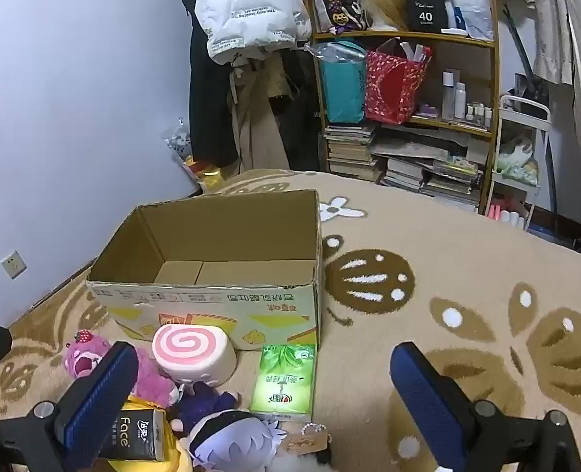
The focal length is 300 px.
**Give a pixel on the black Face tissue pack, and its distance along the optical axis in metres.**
[138, 433], 0.185 metres

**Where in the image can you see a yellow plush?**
[147, 470]

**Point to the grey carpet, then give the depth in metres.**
No grey carpet in view, so I can't say.

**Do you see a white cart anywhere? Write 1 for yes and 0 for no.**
1

